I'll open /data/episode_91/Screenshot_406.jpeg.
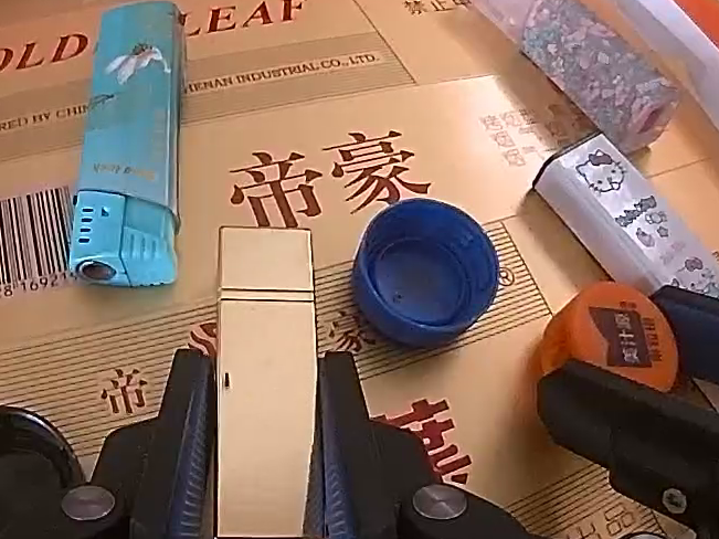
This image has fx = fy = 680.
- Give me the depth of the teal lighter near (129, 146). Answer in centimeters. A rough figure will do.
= 15
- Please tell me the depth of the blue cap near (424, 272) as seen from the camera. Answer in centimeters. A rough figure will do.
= 14
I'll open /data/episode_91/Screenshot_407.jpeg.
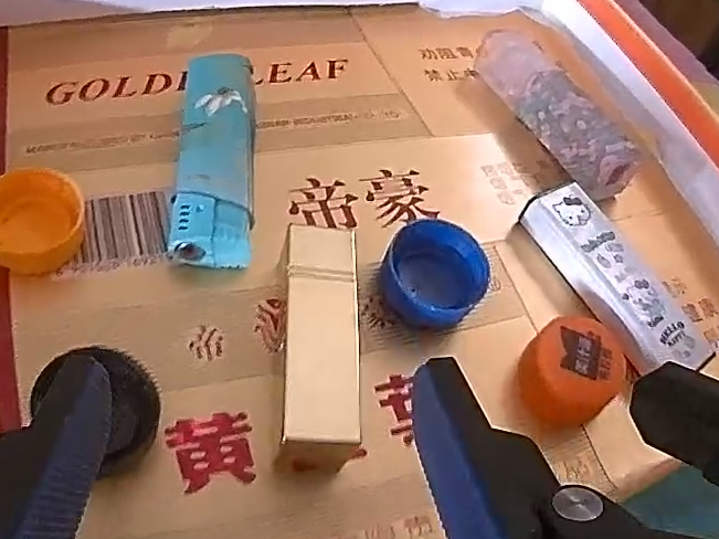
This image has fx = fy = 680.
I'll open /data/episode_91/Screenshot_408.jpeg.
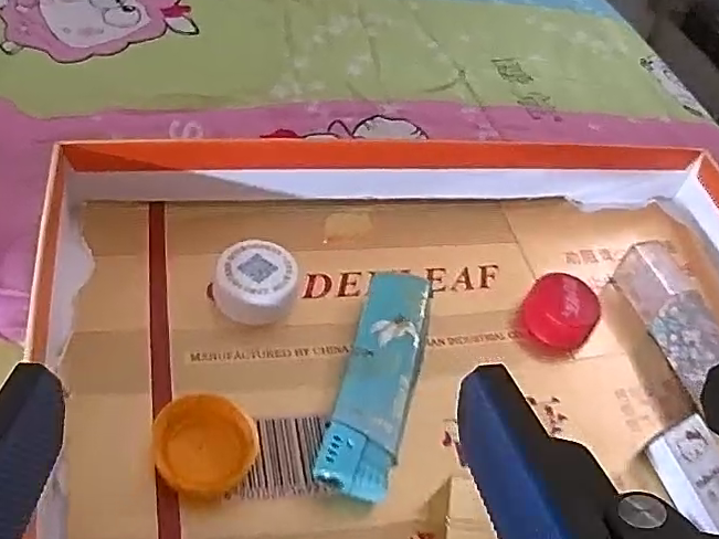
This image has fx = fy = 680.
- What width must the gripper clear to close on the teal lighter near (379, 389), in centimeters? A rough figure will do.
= 2
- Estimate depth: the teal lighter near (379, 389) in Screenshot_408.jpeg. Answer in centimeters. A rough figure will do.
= 20
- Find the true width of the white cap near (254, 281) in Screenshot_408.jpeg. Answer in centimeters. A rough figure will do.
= 3
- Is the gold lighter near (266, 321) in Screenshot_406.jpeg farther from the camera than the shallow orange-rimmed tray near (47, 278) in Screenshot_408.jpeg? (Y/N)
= N
